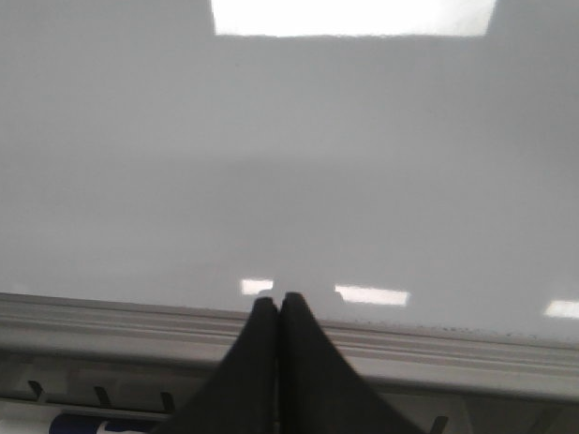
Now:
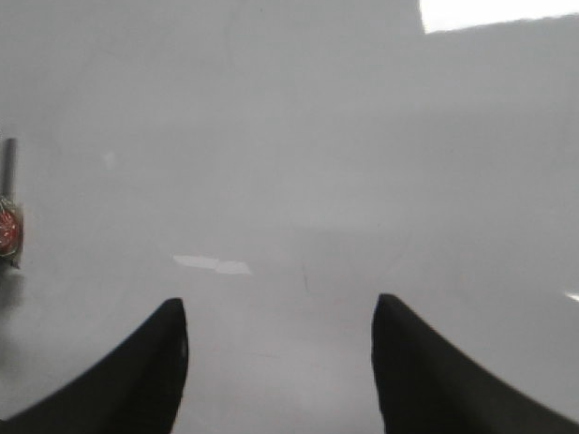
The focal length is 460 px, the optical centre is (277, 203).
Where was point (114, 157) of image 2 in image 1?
out of view
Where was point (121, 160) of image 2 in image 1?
out of view
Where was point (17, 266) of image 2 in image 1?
out of view
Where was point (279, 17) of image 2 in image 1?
out of view
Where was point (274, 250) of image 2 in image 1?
out of view
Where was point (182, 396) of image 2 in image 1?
on the gripper
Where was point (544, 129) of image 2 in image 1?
out of view
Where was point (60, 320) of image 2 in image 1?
out of view
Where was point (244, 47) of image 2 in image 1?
out of view
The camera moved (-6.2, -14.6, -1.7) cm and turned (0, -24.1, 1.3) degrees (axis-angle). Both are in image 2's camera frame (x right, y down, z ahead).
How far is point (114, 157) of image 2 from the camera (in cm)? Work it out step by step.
Same point in image 1: out of view, so can't triangulate
Depth ≈ 30.5 cm
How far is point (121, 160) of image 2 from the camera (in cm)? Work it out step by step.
Same point in image 1: out of view, so can't triangulate
Depth ≈ 30.3 cm
